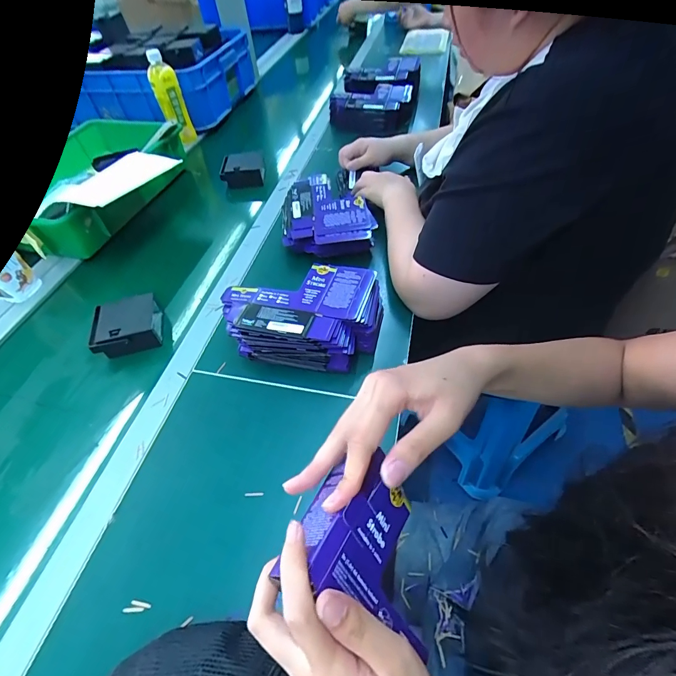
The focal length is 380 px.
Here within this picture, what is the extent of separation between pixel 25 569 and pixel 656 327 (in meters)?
1.51

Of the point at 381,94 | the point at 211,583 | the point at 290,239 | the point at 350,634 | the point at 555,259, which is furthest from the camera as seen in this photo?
the point at 381,94

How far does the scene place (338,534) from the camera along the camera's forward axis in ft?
0.71

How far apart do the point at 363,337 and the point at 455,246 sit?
0.559 feet

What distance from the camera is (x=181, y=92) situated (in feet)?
3.14

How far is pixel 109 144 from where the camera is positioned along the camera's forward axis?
93.8cm

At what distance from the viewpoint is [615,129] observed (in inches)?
18.17

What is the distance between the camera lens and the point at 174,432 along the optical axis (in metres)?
0.48

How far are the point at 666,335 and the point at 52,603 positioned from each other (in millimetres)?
624

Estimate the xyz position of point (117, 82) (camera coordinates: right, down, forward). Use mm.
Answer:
(-576, -667, 993)

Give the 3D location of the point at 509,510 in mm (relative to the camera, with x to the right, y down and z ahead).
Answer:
(220, 221, 487)

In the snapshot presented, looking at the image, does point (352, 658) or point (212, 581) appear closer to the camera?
point (352, 658)

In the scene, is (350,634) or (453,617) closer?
(350,634)

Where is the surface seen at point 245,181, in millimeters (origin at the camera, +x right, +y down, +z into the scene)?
(-211, -355, 862)

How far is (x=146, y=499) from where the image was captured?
0.43 metres

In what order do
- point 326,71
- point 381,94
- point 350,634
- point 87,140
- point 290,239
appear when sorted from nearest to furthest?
point 350,634
point 290,239
point 87,140
point 381,94
point 326,71

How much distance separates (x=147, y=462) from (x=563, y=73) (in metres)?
0.66

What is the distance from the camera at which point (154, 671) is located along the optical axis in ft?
1.00

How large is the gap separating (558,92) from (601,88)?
0.208ft

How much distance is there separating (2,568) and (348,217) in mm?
646

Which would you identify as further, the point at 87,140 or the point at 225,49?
the point at 225,49

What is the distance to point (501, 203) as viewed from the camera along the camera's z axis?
43.6 cm

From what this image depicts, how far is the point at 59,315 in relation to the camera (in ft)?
2.27
